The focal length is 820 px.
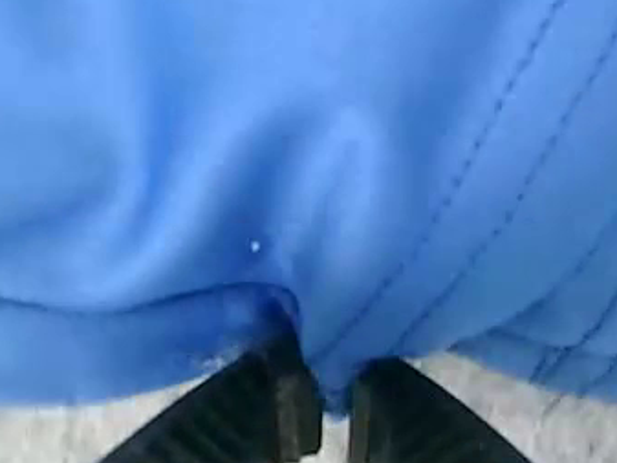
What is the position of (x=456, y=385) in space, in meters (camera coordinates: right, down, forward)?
(0.023, 0.024, 0.127)

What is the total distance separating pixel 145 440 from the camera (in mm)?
104

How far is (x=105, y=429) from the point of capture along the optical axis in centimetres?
13.4

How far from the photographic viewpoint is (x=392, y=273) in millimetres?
112

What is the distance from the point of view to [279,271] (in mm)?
119

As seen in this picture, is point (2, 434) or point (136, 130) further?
point (2, 434)

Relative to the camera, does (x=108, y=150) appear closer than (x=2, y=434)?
Yes

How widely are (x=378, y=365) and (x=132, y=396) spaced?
0.038m

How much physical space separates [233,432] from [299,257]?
0.025m

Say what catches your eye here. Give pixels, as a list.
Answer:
- blue shirt [334,22]

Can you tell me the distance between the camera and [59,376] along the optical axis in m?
0.128

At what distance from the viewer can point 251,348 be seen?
0.126 metres

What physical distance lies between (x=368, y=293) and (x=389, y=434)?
0.063ft

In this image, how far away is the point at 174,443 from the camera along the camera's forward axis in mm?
104

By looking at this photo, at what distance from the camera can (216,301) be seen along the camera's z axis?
124 millimetres

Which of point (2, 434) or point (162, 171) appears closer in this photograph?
point (162, 171)

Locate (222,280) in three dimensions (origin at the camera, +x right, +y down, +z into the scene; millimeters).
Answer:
(-12, 7, 122)

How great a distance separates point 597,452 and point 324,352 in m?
0.050
